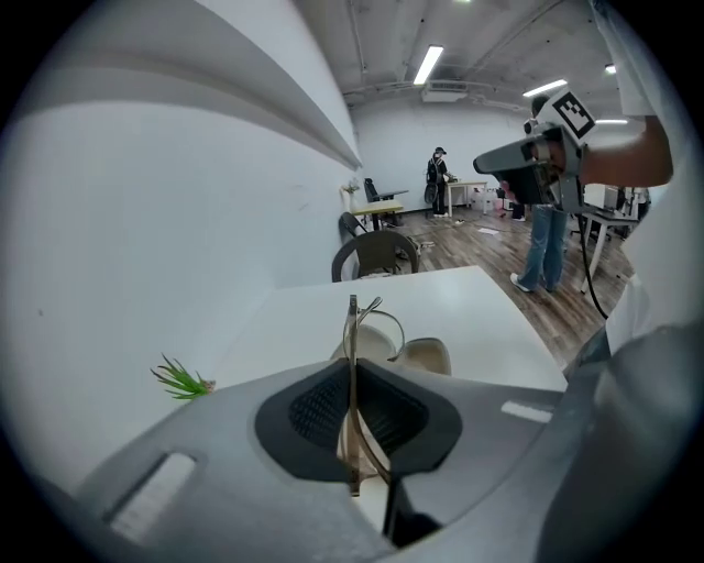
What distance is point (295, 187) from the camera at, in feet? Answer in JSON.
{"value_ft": 2.4}
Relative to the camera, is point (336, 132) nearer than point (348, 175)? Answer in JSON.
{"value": true}
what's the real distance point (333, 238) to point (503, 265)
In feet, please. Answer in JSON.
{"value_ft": 6.2}
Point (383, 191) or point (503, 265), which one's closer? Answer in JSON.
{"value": "point (503, 265)"}
